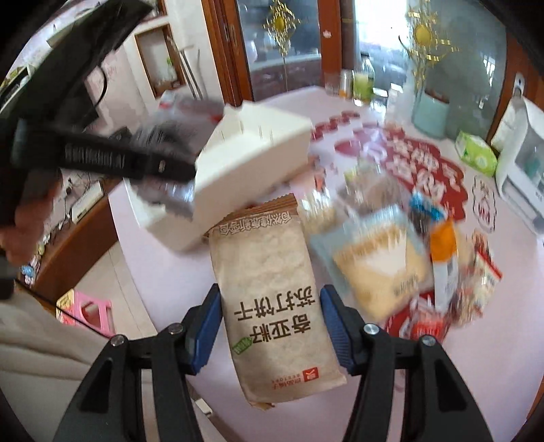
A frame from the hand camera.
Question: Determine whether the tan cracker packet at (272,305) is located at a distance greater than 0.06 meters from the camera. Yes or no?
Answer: Yes.

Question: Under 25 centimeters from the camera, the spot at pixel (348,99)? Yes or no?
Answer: No.

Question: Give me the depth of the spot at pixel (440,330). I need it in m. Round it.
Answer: Roughly 0.15 meters from the viewpoint.

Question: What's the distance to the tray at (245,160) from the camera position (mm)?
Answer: I'd estimate 262 millimeters.

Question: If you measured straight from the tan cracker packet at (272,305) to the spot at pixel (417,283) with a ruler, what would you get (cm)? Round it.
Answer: About 19 centimeters.

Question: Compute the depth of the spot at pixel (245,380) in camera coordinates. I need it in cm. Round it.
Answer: The depth is 9 centimeters.

